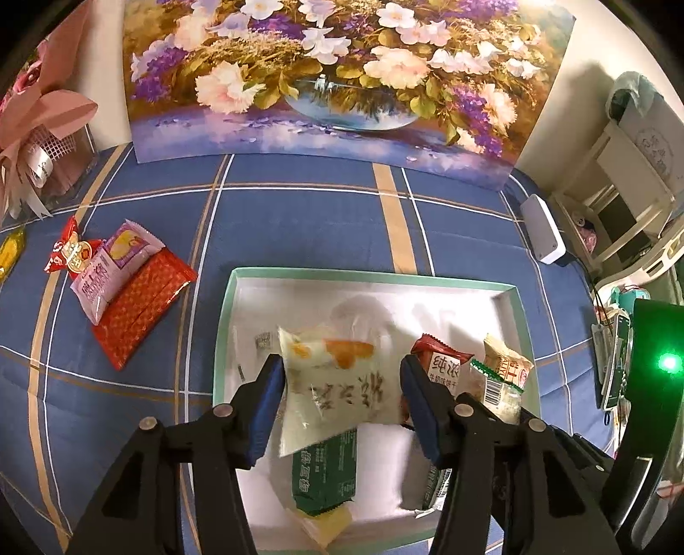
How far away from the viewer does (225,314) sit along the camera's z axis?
0.184 metres

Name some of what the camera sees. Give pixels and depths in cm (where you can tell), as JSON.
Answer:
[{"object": "white box", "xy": [543, 235], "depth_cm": 31.3}, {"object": "red patterned packet", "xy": [141, 308], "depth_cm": 18.6}, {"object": "dark green bar", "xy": [325, 474]}, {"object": "pink-purple packet", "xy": [116, 269], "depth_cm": 17.3}, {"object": "yellow candy", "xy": [11, 252]}, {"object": "flower painting", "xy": [334, 77], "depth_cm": 22.8}]

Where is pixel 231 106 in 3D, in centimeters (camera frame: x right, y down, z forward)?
(-13.3, -22.7, 24.0)

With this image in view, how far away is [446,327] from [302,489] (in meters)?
0.192

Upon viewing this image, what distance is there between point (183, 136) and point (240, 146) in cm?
8.4

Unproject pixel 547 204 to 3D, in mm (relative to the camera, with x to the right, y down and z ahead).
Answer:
(461, -199, 427)

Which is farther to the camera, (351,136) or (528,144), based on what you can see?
(528,144)

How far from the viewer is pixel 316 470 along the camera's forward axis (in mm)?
142

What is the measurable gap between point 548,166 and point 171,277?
0.731 m

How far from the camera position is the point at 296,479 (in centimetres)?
14.2

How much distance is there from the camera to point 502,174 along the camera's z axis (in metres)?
0.345

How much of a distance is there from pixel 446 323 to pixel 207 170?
331 millimetres

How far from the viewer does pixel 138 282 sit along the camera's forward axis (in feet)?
0.631

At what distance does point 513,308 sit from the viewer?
0.249 metres

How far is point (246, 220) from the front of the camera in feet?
0.832

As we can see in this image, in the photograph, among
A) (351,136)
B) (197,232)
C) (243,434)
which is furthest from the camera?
(351,136)

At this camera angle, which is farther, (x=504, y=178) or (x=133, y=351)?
(x=504, y=178)

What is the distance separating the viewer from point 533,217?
0.336 metres
